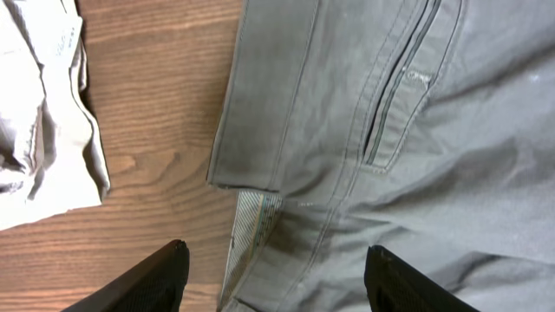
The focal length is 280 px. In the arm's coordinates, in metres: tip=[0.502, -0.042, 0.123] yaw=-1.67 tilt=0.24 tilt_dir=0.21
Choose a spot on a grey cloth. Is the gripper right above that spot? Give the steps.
Grey cloth: pixel (388, 121)
Going straight down, the gripper lands at: (289, 167)
Error right in the image ≈ 0.069 m
Error up in the image ≈ 0.036 m
Image right, in the arm's axes = (cos(yaw), sin(yaw)) = (cos(-1.67), sin(-1.67)) = (-0.099, -0.995)
Image up, in the arm's axes = (-sin(yaw), cos(yaw)) = (0.995, -0.099)
Move = error right × image right + error up × image up = 0.069 × (-0.099, -0.995) + 0.036 × (0.995, -0.099) = (0.029, -0.072) m
Goal = tip + move = (0.502, -0.042) + (0.029, -0.072) = (0.531, -0.114) m
Distance to move = √(0.029² + (-0.072)²) = 0.078 m
Lined up (within 0.02 m)? 0.078 ≥ 0.02, so no
